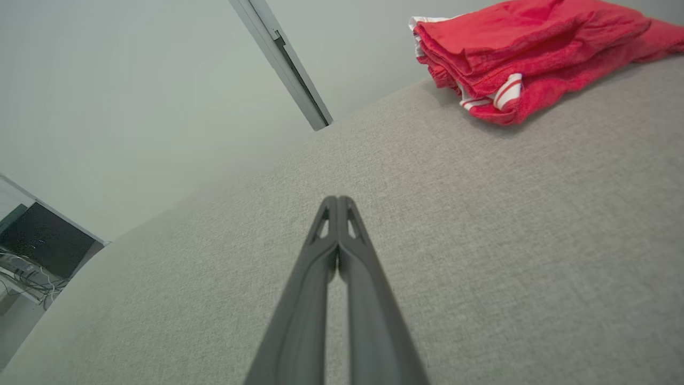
Say the depth of the point at (x=375, y=116). From the lens, the point at (x=375, y=116) is about 37.0 cm away.
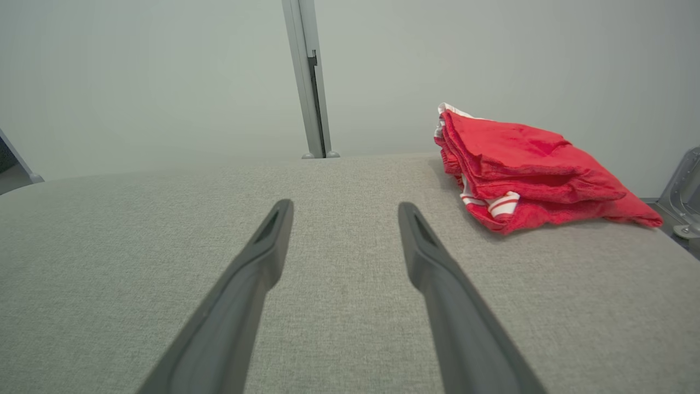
Say the depth of the point at (x=59, y=181). From the lens, the point at (x=59, y=181) is about 50.2 cm away.
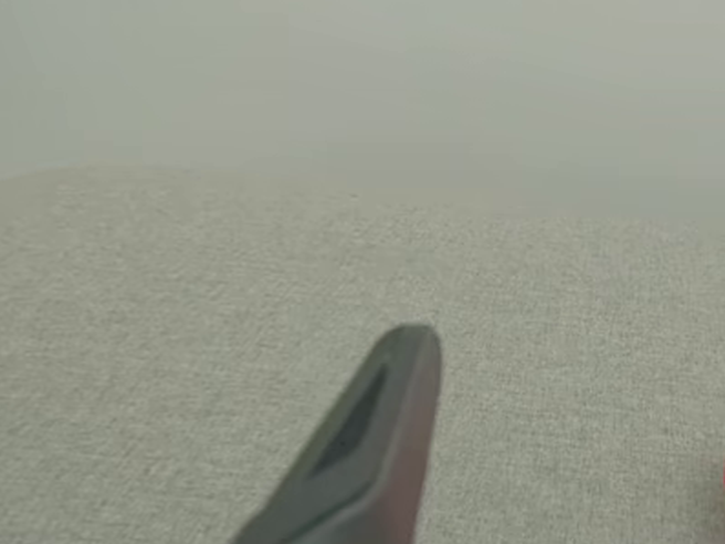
Say the depth of the point at (x=344, y=294). From the lens, the point at (x=344, y=294) is about 37.8 cm away.
